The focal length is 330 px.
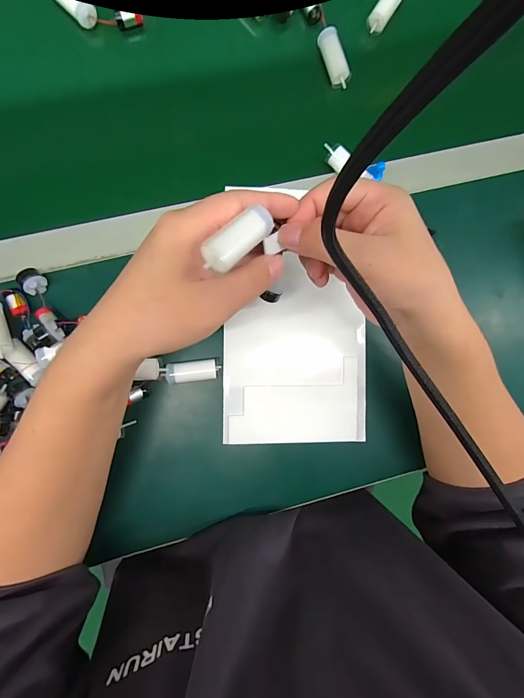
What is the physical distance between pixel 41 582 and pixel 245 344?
248mm

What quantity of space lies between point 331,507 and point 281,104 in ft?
1.607

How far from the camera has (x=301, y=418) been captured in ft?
1.168

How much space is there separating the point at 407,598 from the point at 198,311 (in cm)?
25.0

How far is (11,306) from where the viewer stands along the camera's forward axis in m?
0.316

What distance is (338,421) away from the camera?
0.355 m

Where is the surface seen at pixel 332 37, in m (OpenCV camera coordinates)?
(0.075, -0.335, 0.357)

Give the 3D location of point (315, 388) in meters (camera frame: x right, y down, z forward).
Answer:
(0.057, 0.042, 0.354)

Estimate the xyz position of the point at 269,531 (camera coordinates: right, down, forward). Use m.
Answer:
(0.007, 0.169, 0.307)

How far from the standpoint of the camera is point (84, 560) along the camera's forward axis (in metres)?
0.293

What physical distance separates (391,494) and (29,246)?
0.501 meters

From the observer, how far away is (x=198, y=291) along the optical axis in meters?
0.198

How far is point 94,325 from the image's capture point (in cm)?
19.8

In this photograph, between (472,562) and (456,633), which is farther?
(472,562)

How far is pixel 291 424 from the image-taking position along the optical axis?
35.5 cm

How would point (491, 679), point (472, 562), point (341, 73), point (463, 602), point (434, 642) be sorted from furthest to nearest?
point (341, 73), point (472, 562), point (463, 602), point (434, 642), point (491, 679)

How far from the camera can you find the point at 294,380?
13.84 inches

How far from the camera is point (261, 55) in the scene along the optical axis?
1.304 ft

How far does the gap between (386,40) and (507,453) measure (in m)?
0.453

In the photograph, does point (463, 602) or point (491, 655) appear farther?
point (463, 602)

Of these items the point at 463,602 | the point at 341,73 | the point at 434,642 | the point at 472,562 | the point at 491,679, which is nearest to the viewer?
the point at 491,679

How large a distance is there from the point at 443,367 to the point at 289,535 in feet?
0.655

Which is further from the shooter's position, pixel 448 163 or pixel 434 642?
pixel 448 163
